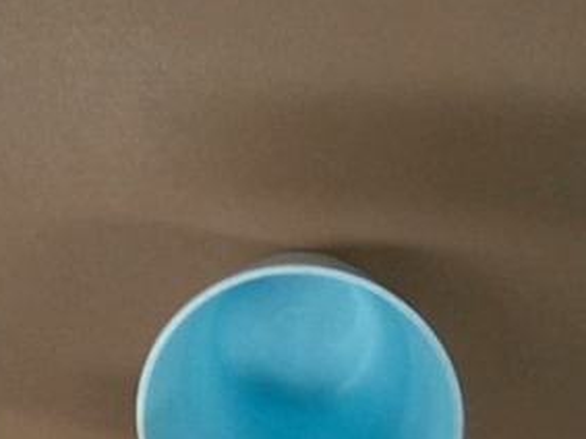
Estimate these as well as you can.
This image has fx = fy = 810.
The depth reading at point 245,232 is 10 in.
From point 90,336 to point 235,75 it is 4 in.
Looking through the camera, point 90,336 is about 11 in away.
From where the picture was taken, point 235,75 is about 10 in away.
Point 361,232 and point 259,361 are 2 in apart.
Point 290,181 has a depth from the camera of 10 in.
